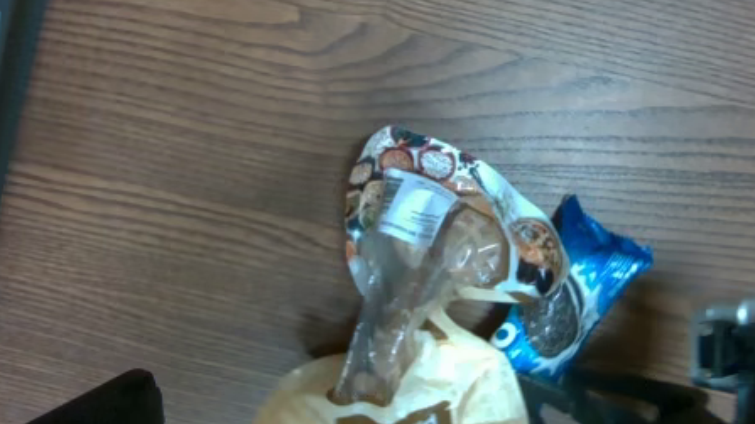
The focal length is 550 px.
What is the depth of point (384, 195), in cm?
29.4
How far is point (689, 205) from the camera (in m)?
0.332
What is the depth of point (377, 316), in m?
0.281
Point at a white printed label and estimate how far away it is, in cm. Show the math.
Location: (416, 206)
Opposite edges: (400, 239), (424, 178)
Apparent size = √((424 − 400)² + (239 − 178)²) = 66 px
Physical size ≈ 3.5 cm
Depth = focal length × physical size ÷ apparent size = 550 × 3.5 ÷ 66 = 29.2 cm
